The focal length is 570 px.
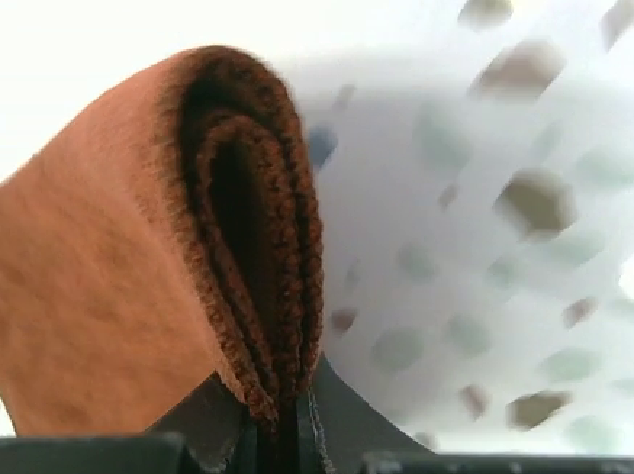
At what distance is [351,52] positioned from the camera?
0.584 feet

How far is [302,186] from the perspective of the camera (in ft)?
0.37

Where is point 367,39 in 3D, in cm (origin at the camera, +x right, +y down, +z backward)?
(1.5, -5.9, -17.5)

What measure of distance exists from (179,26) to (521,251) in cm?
13.5

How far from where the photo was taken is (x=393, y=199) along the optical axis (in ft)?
0.61

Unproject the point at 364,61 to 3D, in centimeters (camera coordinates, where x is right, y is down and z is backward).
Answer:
(1.4, -5.3, -17.7)

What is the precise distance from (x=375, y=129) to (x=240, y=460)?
0.443 ft

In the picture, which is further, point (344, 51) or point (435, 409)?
point (435, 409)

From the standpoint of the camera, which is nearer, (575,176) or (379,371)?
(575,176)

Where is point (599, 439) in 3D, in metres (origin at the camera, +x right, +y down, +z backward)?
(0.092, 0.066, -0.186)

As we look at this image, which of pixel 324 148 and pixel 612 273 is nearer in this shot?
pixel 612 273

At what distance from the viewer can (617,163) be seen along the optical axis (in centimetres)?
16.0

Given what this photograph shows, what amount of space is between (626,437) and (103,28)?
228 mm

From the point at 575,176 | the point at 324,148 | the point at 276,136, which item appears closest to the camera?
the point at 276,136

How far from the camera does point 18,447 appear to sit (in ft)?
0.10

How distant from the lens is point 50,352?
0.875 ft

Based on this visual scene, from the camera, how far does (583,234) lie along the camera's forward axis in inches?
6.64

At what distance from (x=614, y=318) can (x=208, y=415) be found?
0.14 m

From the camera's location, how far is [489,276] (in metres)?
0.18

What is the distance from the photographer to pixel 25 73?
0.757 feet

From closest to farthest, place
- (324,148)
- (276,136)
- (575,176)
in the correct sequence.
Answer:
(276,136) → (575,176) → (324,148)

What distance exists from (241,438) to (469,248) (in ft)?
0.41

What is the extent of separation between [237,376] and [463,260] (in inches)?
4.22
